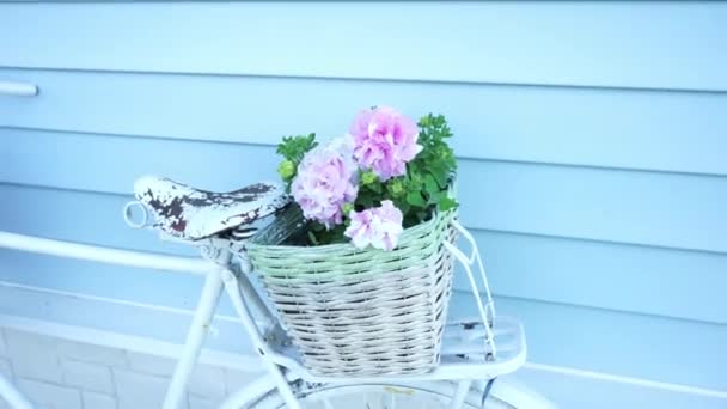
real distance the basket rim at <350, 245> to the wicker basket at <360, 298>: 0.3ft
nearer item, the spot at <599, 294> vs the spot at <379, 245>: the spot at <379, 245>
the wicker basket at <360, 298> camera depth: 6.1ft
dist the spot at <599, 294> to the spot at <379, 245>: 2.4ft
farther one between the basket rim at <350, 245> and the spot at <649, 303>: the spot at <649, 303>
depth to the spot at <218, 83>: 8.0ft
